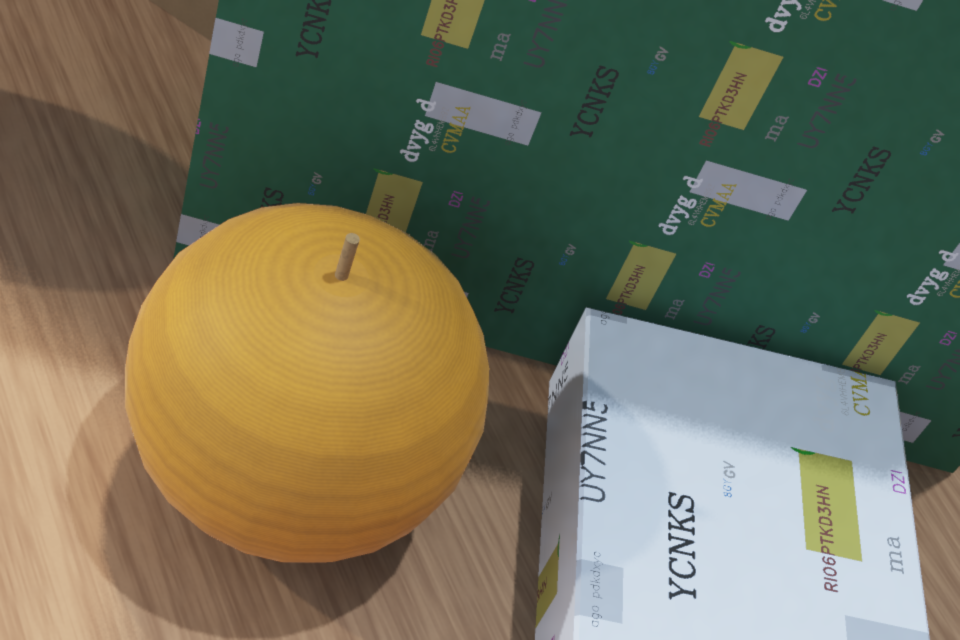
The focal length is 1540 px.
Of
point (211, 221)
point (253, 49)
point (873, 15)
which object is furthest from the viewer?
point (211, 221)

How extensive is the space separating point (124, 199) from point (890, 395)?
0.183 meters

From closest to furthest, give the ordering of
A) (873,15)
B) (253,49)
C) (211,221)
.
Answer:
(873,15) → (253,49) → (211,221)

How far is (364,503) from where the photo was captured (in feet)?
0.912

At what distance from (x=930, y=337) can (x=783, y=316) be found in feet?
0.108

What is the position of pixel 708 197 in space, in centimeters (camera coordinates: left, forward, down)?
(-4.7, 32.0, -2.5)

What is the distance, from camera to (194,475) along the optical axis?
0.277m

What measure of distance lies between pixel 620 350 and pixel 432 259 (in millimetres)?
58

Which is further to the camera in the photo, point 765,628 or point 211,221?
point 211,221

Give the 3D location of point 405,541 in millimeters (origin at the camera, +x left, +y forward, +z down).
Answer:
(16, 325, 47)

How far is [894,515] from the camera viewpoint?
1.071 feet

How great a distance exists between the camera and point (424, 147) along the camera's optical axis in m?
0.319

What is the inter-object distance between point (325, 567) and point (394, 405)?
0.057 m

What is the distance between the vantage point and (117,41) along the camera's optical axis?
0.397 m

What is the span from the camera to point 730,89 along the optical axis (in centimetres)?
29.9

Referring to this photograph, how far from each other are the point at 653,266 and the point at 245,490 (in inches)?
4.32

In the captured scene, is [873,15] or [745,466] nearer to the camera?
[873,15]

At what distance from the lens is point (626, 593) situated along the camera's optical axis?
29.6cm

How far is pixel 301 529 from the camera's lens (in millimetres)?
279

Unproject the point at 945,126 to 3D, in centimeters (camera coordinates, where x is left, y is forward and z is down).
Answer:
(-9.0, 29.9, -3.7)

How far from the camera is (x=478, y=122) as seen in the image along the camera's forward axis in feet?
1.025

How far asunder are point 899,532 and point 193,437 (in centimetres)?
14.9

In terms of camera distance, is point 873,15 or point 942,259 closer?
point 873,15
